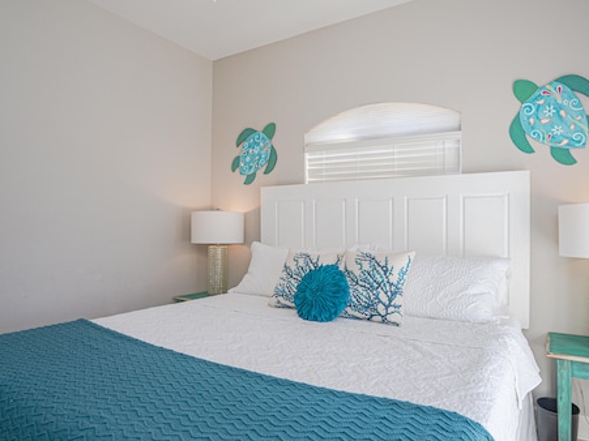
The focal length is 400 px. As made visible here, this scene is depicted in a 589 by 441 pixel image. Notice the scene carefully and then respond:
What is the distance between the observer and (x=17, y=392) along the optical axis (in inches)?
48.0

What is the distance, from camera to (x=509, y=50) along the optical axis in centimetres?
234

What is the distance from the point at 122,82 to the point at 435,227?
258cm

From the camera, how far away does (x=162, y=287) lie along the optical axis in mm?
3411

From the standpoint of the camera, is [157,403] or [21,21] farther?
[21,21]

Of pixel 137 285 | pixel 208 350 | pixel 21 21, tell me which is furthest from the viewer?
pixel 137 285

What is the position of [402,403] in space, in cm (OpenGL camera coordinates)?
(30, -50, -106)

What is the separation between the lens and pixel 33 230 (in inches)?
104

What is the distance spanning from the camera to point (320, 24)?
3.08 m

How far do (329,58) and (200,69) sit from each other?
134 centimetres

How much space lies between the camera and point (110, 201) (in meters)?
3.06

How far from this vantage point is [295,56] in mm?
3289

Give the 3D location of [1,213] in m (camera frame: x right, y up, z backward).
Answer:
(-1.75, 0.04, -2.51)

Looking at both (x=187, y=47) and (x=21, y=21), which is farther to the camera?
(x=187, y=47)

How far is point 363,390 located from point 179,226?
2722 millimetres

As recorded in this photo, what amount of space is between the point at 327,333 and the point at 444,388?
0.70 metres

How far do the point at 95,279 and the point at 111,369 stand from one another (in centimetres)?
177

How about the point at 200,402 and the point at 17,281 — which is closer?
the point at 200,402

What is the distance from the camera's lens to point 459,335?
5.64 feet

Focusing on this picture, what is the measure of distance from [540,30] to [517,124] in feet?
1.83

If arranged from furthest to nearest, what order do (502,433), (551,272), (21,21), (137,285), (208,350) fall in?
1. (137,285)
2. (21,21)
3. (551,272)
4. (208,350)
5. (502,433)

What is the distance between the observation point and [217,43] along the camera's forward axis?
3.51 meters

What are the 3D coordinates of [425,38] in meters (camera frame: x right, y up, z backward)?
(0.90, 1.24, -2.65)
